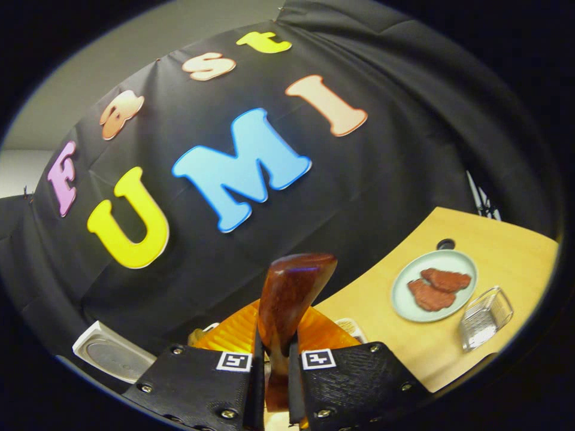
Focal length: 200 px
[INFO] more distant of pixel (240, 222) / pixel (400, 319): Pixel (240, 222)
[INFO] pixel (400, 319) → pixel (141, 294) length: 77.6 cm
[INFO] point-to-point distance pixel (200, 309)–pixel (334, 188): 62.0 cm
